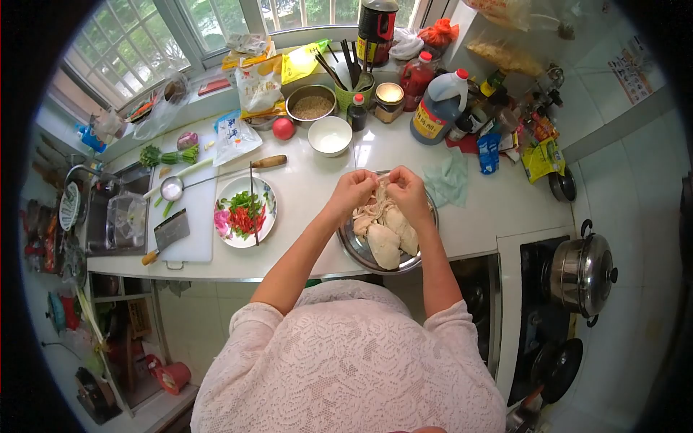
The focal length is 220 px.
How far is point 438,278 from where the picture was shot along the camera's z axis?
0.38m

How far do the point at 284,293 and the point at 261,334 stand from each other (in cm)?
9.4

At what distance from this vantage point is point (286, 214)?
599 mm

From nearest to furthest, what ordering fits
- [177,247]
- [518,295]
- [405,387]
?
[405,387] → [177,247] → [518,295]

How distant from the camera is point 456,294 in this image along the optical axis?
0.37m

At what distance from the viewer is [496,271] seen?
64.3cm

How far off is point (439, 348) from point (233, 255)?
0.58 meters

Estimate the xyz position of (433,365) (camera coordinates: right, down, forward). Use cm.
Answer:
(9.8, 18.0, 23.8)

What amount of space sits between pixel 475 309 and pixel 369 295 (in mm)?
1105

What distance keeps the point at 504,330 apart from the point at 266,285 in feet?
2.54

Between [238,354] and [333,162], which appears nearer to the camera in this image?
[238,354]

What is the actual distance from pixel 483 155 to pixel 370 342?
0.66 metres

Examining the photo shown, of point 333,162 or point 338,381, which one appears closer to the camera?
point 338,381

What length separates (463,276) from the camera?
1210mm

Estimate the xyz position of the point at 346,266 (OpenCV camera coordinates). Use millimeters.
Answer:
(-33, 103, 590)

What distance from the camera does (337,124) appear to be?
0.59m

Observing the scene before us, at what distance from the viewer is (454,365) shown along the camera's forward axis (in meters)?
0.23

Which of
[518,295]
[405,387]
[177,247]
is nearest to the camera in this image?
[405,387]

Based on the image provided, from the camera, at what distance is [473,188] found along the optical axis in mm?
665

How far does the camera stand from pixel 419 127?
0.60 metres

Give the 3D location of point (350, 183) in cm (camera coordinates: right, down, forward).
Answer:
(-1.5, -8.0, 39.4)

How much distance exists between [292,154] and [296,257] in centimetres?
40.4
